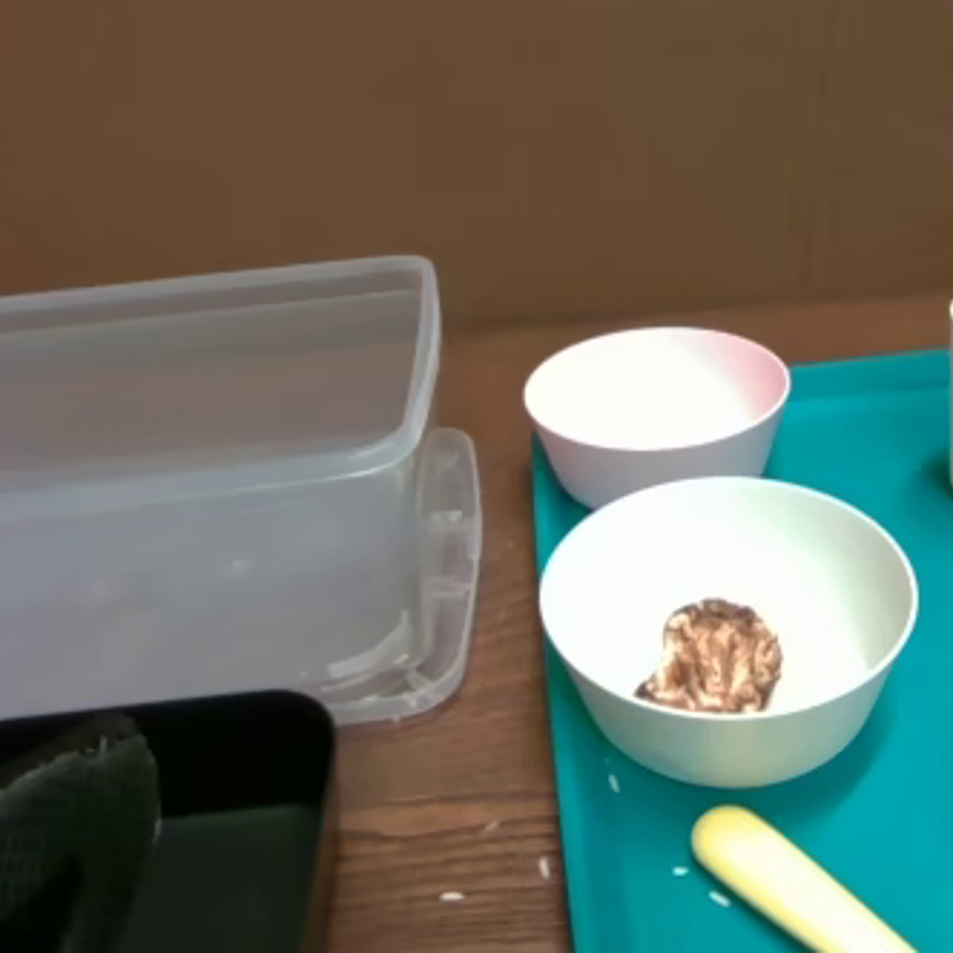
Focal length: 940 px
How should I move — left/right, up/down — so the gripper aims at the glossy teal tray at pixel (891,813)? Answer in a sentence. You point straight at the glossy teal tray after moving 8.6 cm to the right and 14.8 cm down.
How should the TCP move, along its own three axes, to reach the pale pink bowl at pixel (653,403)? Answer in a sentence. The fingertips will meet the pale pink bowl at pixel (653,403) after a gripper-frame move of 2.5 cm to the right, 11.9 cm down and 36.0 cm forward.
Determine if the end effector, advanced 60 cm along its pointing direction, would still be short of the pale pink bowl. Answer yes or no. no
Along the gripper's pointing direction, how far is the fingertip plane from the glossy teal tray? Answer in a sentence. Depth-wise, along the approach, the glossy teal tray lies in front of the fingers by 12.8 cm.
